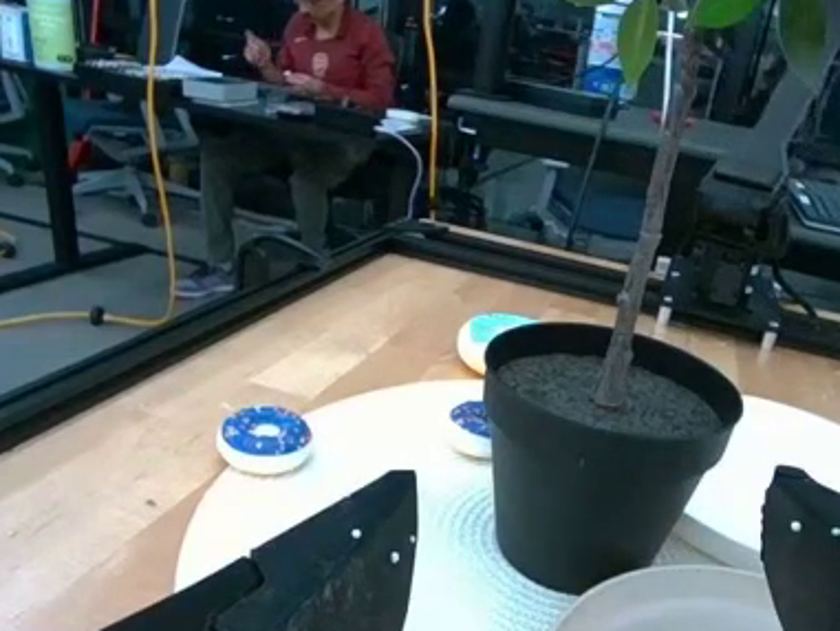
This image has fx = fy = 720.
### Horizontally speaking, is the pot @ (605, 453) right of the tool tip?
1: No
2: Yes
2

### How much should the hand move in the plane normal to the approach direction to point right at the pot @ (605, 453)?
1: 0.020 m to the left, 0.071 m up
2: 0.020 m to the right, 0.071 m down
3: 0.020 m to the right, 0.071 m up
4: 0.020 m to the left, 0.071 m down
2

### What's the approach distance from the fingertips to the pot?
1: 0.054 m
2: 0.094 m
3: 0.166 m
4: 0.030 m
3

